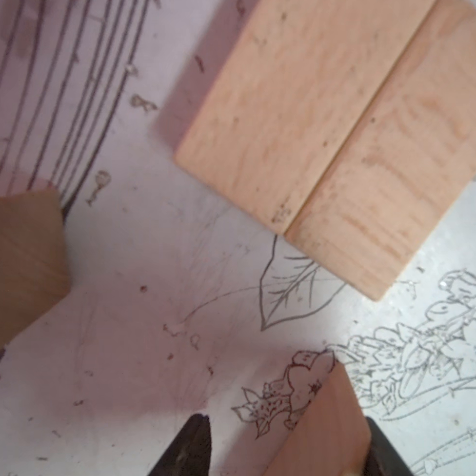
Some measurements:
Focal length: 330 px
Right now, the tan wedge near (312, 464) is 0.4 in from the gripper tips.
